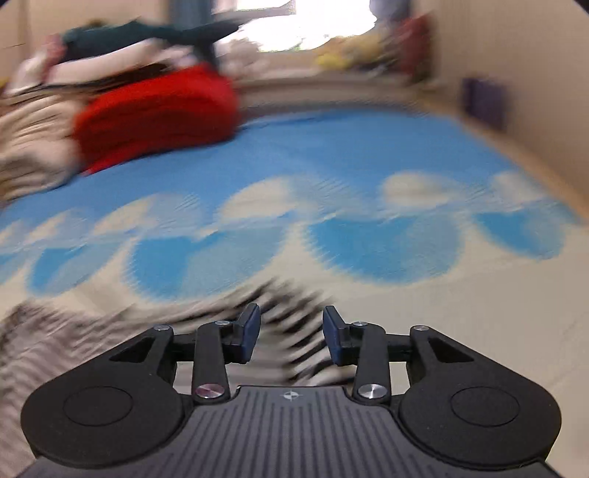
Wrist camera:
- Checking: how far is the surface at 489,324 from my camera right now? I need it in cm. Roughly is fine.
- 26 cm
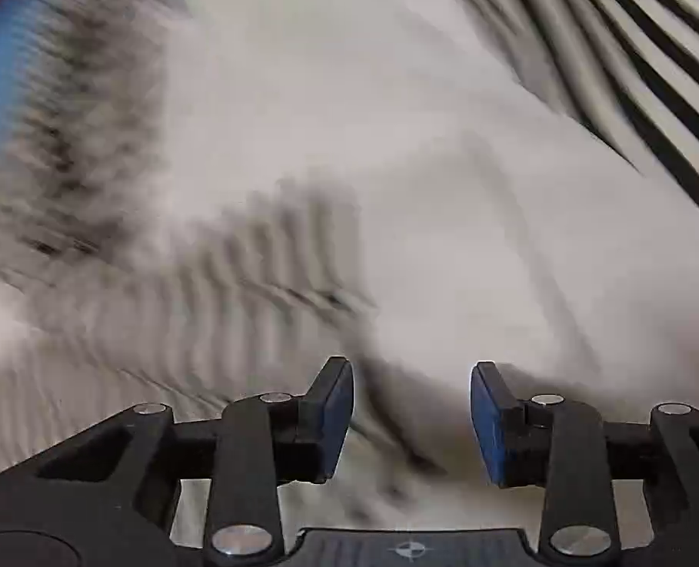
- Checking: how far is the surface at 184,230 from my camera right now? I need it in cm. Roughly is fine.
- 28 cm
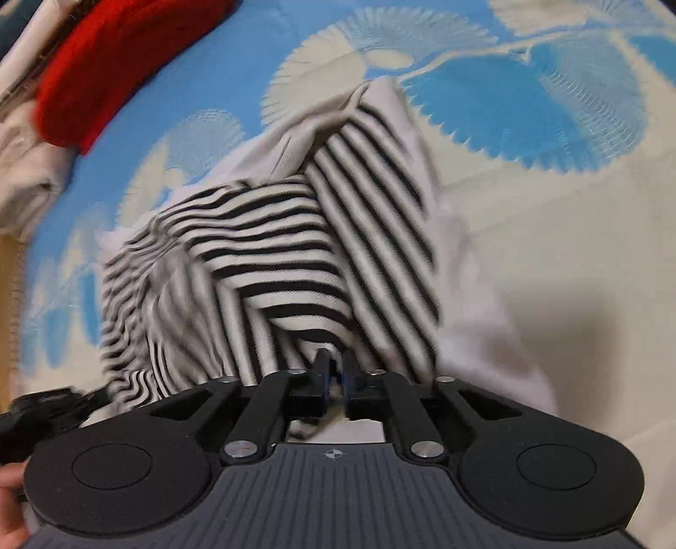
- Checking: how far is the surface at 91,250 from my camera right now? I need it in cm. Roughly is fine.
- 46 cm
